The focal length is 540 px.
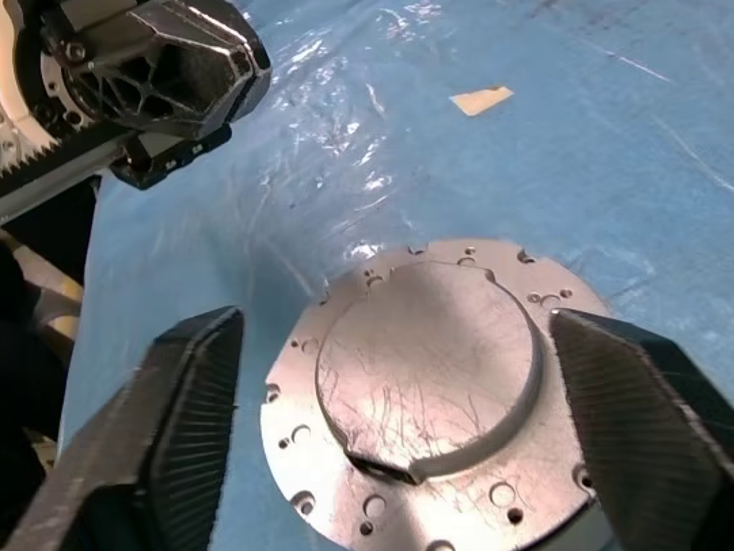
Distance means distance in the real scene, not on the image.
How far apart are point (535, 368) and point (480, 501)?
31 millimetres

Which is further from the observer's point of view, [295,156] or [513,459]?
[295,156]

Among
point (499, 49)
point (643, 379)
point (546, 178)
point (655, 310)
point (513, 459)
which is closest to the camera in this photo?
point (643, 379)

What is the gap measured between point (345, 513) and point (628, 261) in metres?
0.125

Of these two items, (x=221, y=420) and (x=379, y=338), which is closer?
(x=221, y=420)

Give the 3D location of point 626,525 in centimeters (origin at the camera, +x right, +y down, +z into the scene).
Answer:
(3.7, 3.6, 7.8)

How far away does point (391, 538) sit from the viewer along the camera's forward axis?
0.115 m

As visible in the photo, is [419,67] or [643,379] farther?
[419,67]

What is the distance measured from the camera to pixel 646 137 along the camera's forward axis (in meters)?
0.215

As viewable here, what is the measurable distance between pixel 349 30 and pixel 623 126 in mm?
250

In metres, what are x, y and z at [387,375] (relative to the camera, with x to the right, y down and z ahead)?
(0.005, 0.025, 0.134)

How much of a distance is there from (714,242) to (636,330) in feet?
0.373

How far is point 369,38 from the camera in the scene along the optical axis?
0.383 metres

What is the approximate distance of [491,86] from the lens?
0.282 m

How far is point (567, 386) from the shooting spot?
100 millimetres

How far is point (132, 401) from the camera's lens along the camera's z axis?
2.64 inches

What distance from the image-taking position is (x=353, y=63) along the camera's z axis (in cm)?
36.9

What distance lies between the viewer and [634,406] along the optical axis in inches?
3.02

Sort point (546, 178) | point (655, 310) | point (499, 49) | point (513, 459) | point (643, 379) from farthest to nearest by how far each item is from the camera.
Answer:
point (499, 49), point (546, 178), point (655, 310), point (513, 459), point (643, 379)

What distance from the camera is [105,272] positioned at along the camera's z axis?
341 mm

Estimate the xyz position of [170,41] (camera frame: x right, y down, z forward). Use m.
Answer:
(-0.045, -0.054, 0.120)

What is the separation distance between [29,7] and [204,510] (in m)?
0.126

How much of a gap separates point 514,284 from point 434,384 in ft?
0.130
